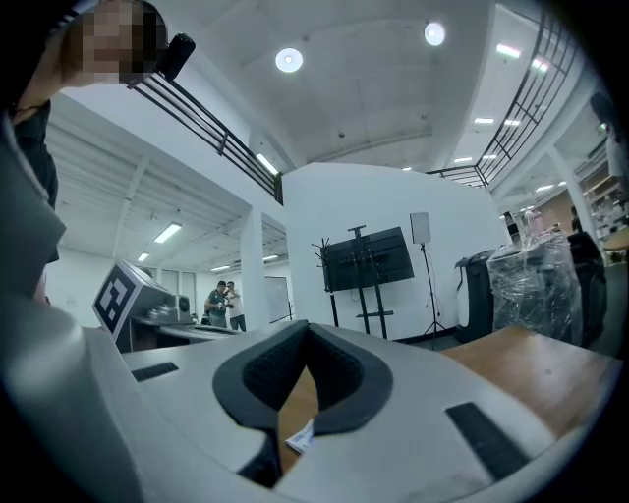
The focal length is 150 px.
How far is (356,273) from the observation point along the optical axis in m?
1.819

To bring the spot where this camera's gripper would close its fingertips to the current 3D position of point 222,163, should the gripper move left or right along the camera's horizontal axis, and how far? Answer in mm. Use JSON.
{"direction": "left", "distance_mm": 1099}

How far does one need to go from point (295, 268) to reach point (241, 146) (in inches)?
92.54

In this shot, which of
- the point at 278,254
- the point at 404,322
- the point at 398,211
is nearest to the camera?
the point at 404,322

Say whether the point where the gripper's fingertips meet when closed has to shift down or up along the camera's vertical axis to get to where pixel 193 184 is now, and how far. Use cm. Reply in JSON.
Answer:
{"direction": "up", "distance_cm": 92.5}

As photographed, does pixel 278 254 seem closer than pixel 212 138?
No

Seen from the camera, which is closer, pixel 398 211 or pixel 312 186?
pixel 398 211

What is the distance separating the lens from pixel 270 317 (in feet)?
8.330

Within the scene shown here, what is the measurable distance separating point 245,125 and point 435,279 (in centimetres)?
457.4

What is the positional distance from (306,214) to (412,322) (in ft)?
8.100

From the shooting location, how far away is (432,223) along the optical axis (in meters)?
1.920

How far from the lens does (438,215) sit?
75.01 inches

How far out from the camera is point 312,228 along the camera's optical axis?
259.1 centimetres

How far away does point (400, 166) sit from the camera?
572.8 cm

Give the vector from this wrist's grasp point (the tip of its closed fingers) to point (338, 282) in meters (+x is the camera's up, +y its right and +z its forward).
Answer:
(-0.388, 0.385, 1.863)

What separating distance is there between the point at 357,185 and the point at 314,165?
3.398 feet

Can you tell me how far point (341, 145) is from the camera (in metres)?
4.727

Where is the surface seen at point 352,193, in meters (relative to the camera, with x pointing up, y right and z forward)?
(0.997, 0.728, 2.455)

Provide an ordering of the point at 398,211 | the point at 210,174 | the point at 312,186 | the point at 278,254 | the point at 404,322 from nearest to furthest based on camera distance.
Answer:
the point at 210,174
the point at 404,322
the point at 398,211
the point at 312,186
the point at 278,254

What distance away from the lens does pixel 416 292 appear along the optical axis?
183.2 cm

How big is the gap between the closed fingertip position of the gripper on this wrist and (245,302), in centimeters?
193.2

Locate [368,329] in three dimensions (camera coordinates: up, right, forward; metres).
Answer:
(-0.962, 0.692, 1.605)

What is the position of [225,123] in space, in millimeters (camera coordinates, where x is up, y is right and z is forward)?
(2251, -1508, 1942)

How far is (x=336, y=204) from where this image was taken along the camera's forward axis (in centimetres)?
251.0

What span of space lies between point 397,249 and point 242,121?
12.585ft

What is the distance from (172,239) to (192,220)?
125.9cm

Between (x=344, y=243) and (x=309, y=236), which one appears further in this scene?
(x=309, y=236)
